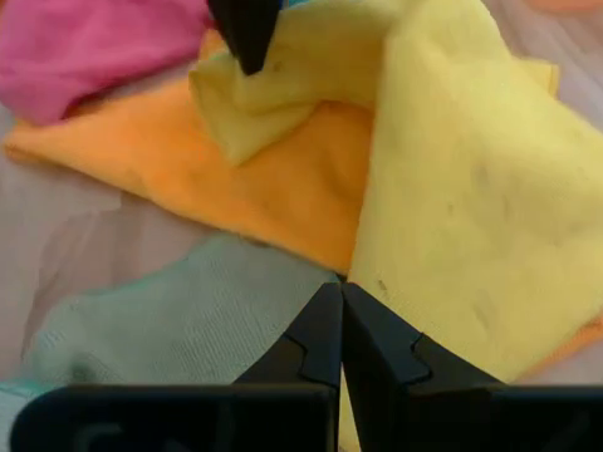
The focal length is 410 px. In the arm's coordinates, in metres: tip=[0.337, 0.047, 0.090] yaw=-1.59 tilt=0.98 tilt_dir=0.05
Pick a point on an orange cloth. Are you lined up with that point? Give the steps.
Orange cloth: at (285, 200)
Where the gripper would land if lowered straight down: (352, 389)
Error right in the image: about -0.032 m
Error up in the image: about 0.102 m
Image right, in the arm's axes = (cos(yaw), sin(yaw)) = (cos(-1.59), sin(-1.59)) = (-0.019, -1.000)
Image up, in the arm's axes = (-sin(yaw), cos(yaw)) = (1.000, -0.019)
Move = error right * image right + error up * image up = -0.032 * (-0.019, -1.000) + 0.102 * (1.000, -0.019) = (0.103, 0.030) m
New position = tip + move = (0.337, 0.047) + (0.103, 0.030) = (0.440, 0.077) m
Distance to move = sqrt(0.103^2 + 0.030^2) = 0.107 m
Lined up (within 0.02 m)? 0.107 >= 0.02, so no
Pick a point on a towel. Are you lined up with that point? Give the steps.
Towel: at (176, 328)
Where the gripper would land if lowered straight down: (352, 389)
Error right in the image: about -0.090 m
Error up in the image: about 0.031 m
Image right, in the arm's axes = (cos(yaw), sin(yaw)) = (cos(-1.59), sin(-1.59)) = (-0.019, -1.000)
Image up, in the arm's axes = (-sin(yaw), cos(yaw)) = (1.000, -0.019)
Move = error right * image right + error up * image up = -0.090 * (-0.019, -1.000) + 0.031 * (1.000, -0.019) = (0.033, 0.089) m
New position = tip + move = (0.337, 0.047) + (0.033, 0.089) = (0.370, 0.136) m
Distance to move = sqrt(0.033^2 + 0.089^2) = 0.095 m
Lined up (within 0.02 m)? 0.095 >= 0.02, so no
